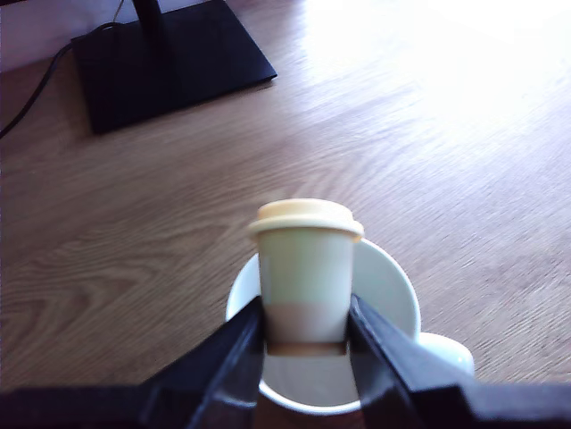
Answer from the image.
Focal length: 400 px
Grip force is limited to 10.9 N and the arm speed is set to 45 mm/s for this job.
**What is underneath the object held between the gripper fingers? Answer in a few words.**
A white cup with a handle

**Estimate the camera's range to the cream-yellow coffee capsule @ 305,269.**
The distance between the lens and the cream-yellow coffee capsule @ 305,269 is 11.5 cm.

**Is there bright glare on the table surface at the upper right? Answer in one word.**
Yes

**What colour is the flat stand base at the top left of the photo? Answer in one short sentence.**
The stand base is black.

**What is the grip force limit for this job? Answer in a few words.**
10.9 N

